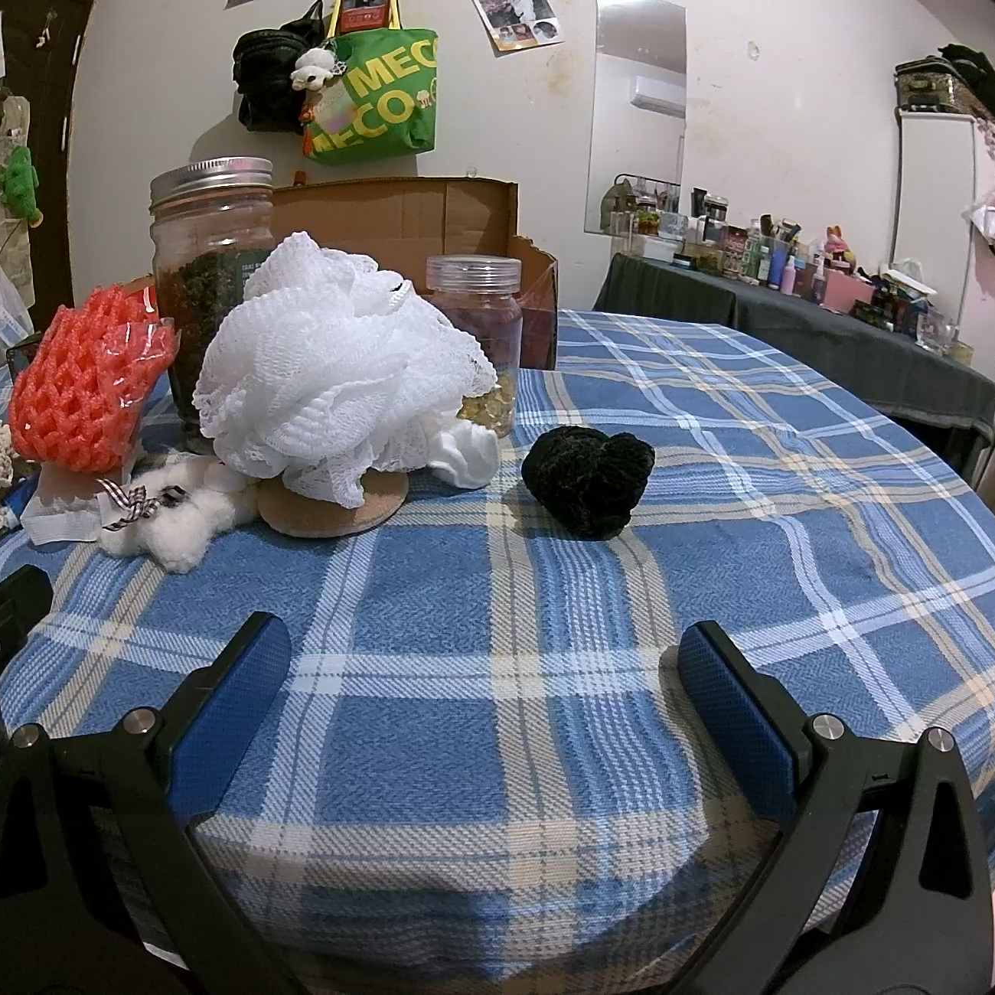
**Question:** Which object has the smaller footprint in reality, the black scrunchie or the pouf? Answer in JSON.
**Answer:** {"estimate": "black scrunchie"}

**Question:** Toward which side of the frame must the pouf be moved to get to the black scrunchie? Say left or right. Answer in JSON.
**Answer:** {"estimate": "right"}

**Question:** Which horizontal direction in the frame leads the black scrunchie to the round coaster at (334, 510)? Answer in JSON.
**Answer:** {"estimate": "left"}

